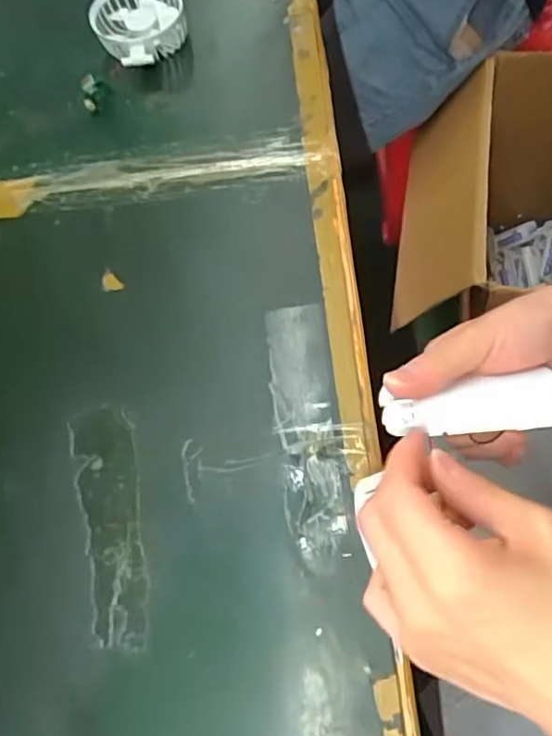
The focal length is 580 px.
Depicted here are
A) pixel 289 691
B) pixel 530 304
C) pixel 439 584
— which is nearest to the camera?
pixel 439 584

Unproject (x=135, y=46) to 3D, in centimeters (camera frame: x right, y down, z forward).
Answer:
(-12.2, -29.5, 55.7)

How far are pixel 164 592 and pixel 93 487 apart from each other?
0.292ft

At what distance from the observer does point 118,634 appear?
15.39 inches

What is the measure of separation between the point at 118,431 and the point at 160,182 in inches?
8.80

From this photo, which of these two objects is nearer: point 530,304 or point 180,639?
point 530,304

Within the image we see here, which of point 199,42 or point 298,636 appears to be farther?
point 199,42

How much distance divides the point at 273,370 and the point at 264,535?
118 millimetres

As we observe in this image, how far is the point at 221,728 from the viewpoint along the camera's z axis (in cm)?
36.0

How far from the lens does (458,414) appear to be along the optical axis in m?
0.280

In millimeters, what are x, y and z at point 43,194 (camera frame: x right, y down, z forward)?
(-194, -150, 543)

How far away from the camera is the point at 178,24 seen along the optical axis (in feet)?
1.872

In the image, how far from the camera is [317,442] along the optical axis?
1.347ft

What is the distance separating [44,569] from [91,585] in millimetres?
33

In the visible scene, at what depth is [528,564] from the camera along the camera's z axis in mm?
213

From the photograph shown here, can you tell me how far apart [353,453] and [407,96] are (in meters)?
0.637

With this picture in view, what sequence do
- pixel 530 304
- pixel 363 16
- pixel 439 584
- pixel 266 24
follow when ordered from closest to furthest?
pixel 439 584, pixel 530 304, pixel 266 24, pixel 363 16

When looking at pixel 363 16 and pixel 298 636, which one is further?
pixel 363 16

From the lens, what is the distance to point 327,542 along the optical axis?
38.6cm

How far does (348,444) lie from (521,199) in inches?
31.57

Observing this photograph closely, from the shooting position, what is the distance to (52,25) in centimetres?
63.6

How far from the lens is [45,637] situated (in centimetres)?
39.5

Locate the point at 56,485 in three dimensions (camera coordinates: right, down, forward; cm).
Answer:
(-14.5, 8.1, 43.4)
